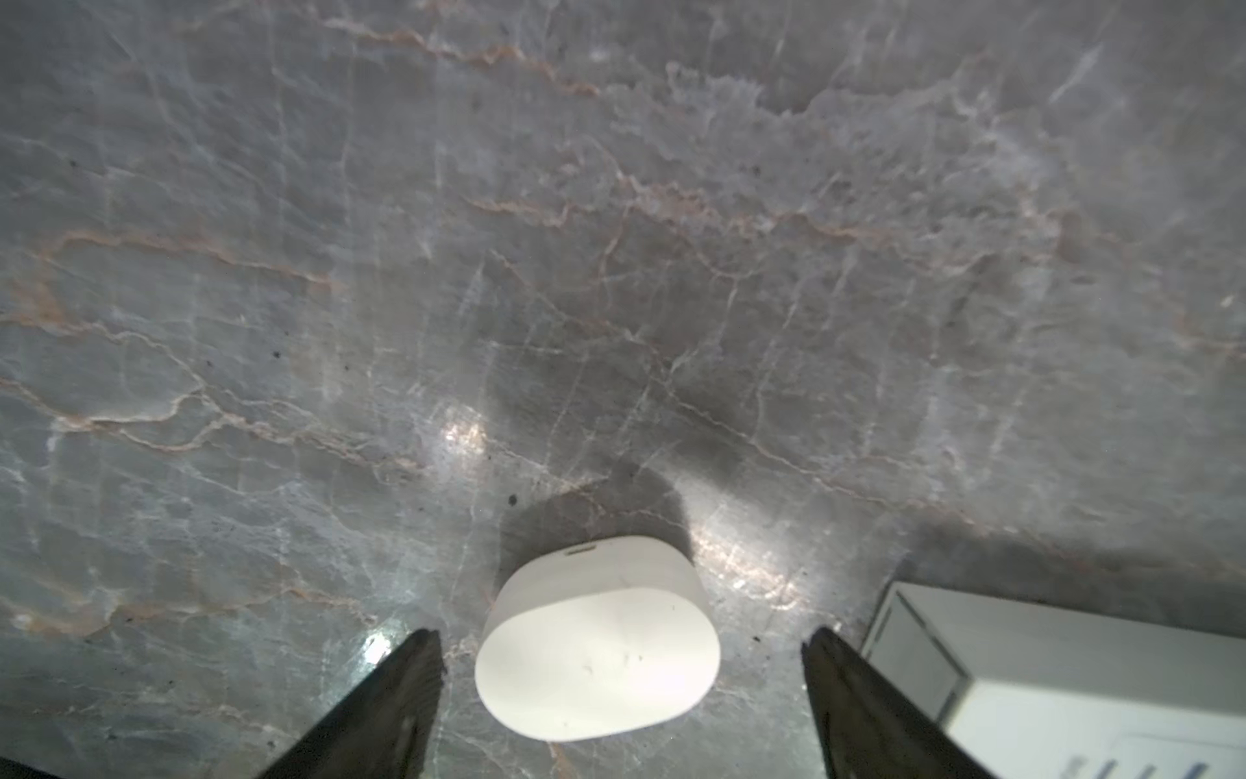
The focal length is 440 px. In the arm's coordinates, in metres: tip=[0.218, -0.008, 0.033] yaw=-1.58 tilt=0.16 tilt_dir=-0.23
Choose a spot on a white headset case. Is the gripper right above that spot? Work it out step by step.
White headset case: pixel (596, 665)
Where the gripper would land: (618, 620)
Offset right in the picture ≈ -0.005 m
Offset up in the picture ≈ -0.011 m
Picture right, in the arm's axes = (cos(yaw), sin(yaw)) = (cos(-1.58), sin(-1.58)) = (-0.009, -1.000)
Picture up, in the arm's axes = (-sin(yaw), cos(yaw)) = (1.000, -0.009)
Move = offset right × picture right + offset up × picture up = -0.005 × (-0.009, -1.000) + (-0.011) × (1.000, -0.009) = (-0.011, 0.005) m
Goal = tip + move = (0.218, -0.008) + (-0.011, 0.005) = (0.207, -0.003) m
Length of the move = √((-0.011)² + 0.005²) = 0.012 m
Lined up (within 0.02 m)? 0.012 < 0.02, so yes
